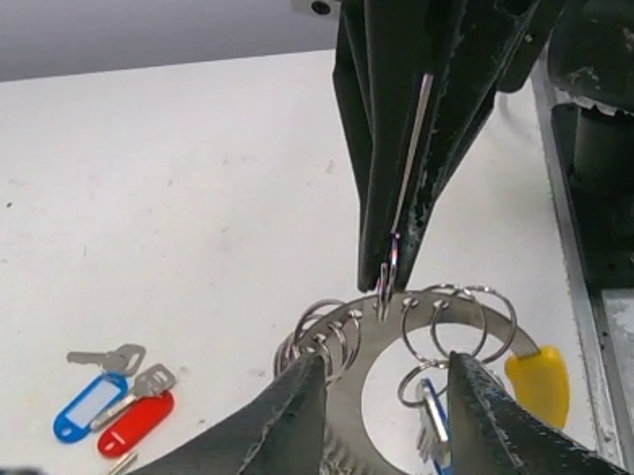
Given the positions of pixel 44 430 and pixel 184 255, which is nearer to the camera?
pixel 44 430

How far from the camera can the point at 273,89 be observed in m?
0.63

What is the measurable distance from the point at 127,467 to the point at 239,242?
0.587 ft

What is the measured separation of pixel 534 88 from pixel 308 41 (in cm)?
28.1

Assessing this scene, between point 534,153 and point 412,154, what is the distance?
0.36 m

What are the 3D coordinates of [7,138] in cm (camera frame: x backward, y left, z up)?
(-65.4, 29.6, 9.3)

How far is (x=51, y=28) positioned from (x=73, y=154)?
0.24 meters

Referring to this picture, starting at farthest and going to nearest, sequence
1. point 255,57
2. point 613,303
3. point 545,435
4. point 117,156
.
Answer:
point 255,57 > point 117,156 > point 613,303 > point 545,435

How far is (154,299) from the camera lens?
44.5 centimetres

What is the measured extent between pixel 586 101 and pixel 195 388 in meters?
0.29

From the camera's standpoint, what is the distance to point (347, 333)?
17.9cm

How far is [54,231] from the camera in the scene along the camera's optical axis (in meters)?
0.53

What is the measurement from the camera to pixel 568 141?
0.47 m

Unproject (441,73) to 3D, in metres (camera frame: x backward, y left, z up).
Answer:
(-0.150, -0.029, 0.038)

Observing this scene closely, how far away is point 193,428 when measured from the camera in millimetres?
358

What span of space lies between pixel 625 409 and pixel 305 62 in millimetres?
469

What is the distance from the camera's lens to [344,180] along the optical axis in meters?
0.50

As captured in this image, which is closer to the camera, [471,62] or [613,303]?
[471,62]

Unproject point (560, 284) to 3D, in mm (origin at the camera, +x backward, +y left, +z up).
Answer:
(-381, -151, -29)

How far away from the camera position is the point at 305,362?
136 mm

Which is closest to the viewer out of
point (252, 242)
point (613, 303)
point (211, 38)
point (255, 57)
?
point (613, 303)

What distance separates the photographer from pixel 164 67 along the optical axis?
70.8 centimetres

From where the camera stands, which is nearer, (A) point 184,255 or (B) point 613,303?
(B) point 613,303
